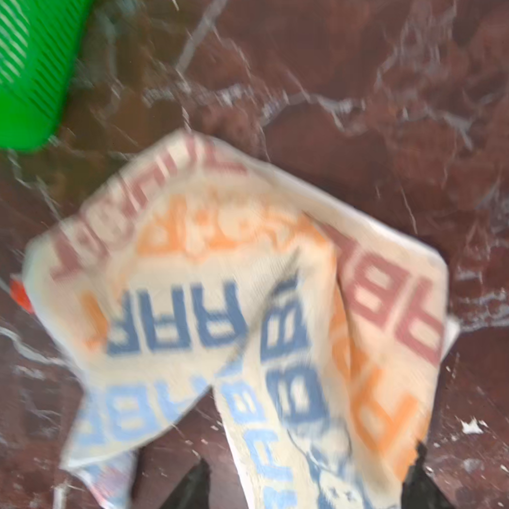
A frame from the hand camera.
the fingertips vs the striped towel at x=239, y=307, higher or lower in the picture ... lower
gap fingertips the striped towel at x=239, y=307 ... 13 cm
